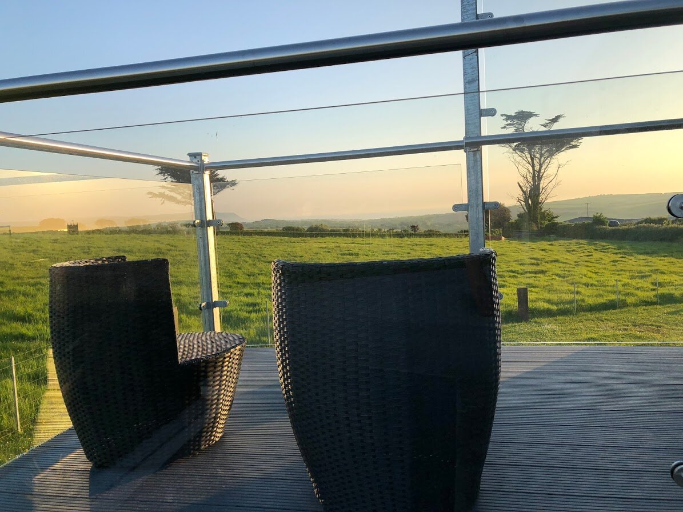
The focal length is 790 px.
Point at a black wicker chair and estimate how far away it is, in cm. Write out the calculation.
Position in the image: (135, 362)
Edge pixels: (72, 262), (192, 452)
Apparent size = sqrt((192 - 72)**2 + (452 - 262)**2) = 225 px
Real size ~ 82.0 cm
Distance from the camera = focal length * real size / apparent size = 790 * 82.0 / 225 = 287.9 cm
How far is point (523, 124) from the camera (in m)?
2.636
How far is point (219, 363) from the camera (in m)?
2.814
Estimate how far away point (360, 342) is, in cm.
253.9
